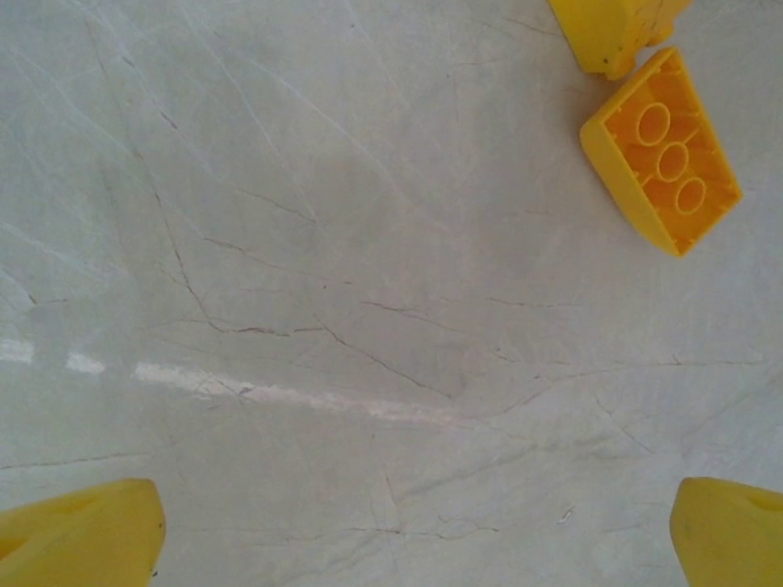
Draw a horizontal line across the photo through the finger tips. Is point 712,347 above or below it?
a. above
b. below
a.
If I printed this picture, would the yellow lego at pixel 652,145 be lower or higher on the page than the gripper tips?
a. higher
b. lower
a.
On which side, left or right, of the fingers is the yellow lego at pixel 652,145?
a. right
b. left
a.
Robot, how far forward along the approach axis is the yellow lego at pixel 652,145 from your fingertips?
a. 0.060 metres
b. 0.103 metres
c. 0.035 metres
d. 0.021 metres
b.
